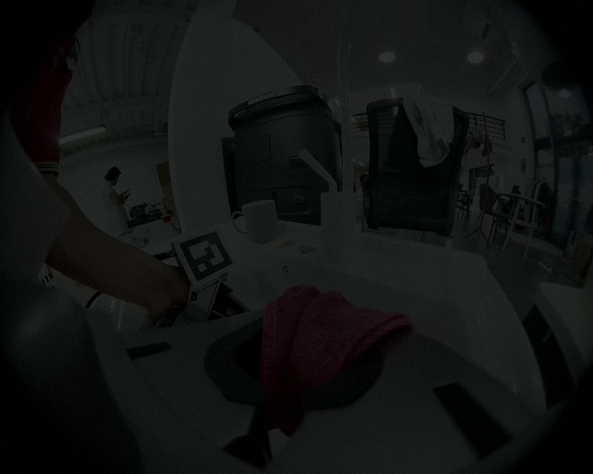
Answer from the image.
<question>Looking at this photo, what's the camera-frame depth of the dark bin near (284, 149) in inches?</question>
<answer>From the viewpoint of this photo, the dark bin near (284, 149) is 21.6 inches away.</answer>
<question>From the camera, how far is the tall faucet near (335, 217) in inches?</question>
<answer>The tall faucet near (335, 217) sits 8.0 inches from the camera.</answer>
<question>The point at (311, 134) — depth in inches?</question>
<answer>The estimated depth of the point at (311, 134) from the camera is 20.1 inches.</answer>
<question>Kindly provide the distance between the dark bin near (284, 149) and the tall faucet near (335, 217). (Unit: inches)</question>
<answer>The distance separating the dark bin near (284, 149) and the tall faucet near (335, 217) is roughly 19.9 inches.</answer>
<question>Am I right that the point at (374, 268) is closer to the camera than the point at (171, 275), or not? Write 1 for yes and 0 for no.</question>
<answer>0</answer>
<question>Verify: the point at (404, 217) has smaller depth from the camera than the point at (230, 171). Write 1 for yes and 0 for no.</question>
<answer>1</answer>
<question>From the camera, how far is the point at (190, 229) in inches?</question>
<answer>The distance from the camera to the point at (190, 229) is 22.1 inches.</answer>
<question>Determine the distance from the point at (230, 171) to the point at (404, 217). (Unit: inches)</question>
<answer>The segment joining the point at (230, 171) and the point at (404, 217) has a length of 40.6 inches.</answer>
